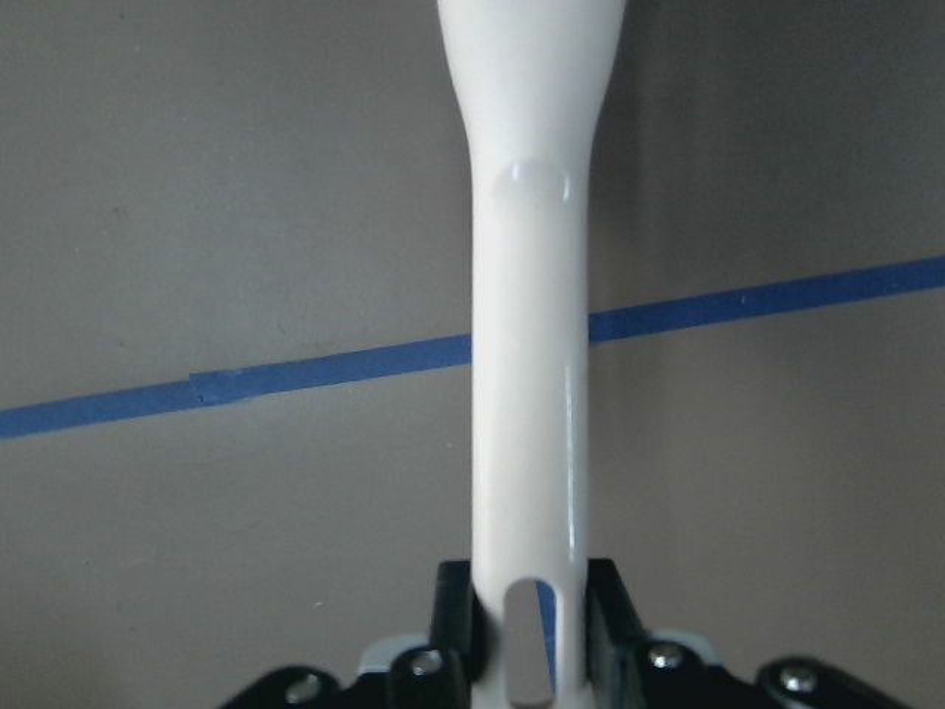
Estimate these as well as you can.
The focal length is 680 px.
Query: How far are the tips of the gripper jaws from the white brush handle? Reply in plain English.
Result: Distance from the claw tips to the white brush handle is estimated at 4.7 inches.
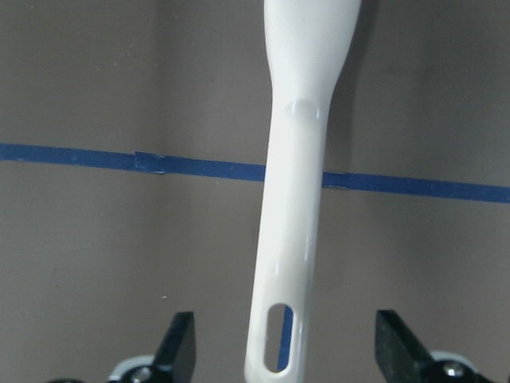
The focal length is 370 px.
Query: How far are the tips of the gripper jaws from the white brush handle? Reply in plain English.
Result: Distance from the claw tips to the white brush handle is estimated at 4.8 inches.
